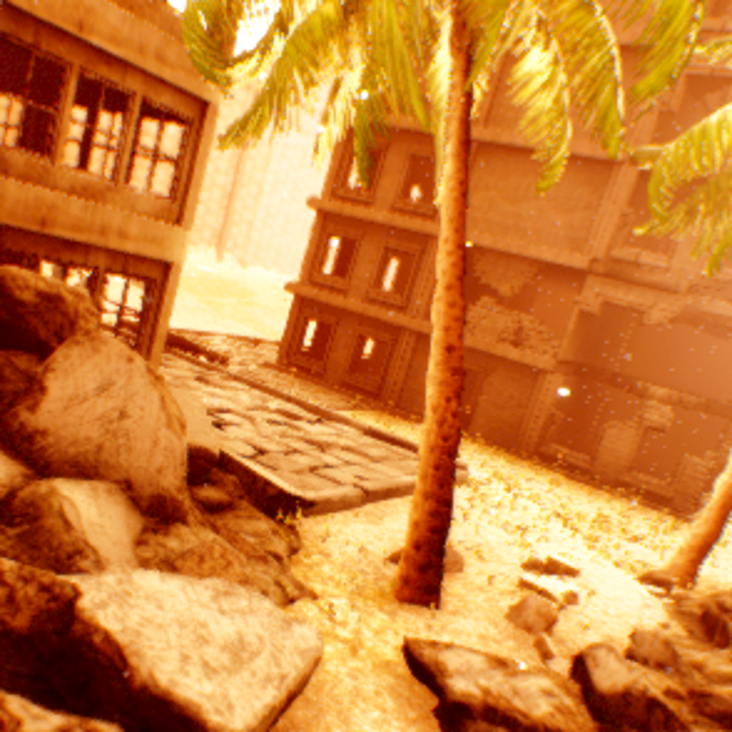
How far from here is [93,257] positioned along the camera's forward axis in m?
14.1

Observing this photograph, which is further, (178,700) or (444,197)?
(444,197)

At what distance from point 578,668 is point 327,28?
9012mm

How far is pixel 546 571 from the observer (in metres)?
11.3

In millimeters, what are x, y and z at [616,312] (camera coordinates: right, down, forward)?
(8434, -1605, 29299)

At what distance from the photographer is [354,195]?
29389 millimetres

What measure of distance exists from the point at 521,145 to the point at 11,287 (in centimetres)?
2050

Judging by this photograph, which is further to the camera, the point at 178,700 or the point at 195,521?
the point at 195,521

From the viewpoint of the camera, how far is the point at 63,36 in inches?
492

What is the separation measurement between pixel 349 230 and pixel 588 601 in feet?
67.9

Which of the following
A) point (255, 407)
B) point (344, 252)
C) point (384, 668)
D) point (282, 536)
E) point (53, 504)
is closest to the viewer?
point (53, 504)

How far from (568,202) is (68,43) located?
1702 cm

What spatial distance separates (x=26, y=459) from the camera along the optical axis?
7.60 m

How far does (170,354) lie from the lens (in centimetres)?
2216

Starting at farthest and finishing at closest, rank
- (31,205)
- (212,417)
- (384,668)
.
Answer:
(212,417), (31,205), (384,668)

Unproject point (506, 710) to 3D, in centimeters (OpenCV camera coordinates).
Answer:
(114, 286, 644)

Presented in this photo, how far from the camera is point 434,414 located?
9.93 meters

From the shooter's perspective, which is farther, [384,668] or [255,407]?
[255,407]

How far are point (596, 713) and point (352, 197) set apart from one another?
2396 centimetres

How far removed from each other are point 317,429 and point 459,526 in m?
4.77

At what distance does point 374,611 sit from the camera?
882cm

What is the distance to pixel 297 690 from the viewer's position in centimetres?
596

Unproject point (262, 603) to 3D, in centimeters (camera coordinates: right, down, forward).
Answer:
(-87, 199, 635)
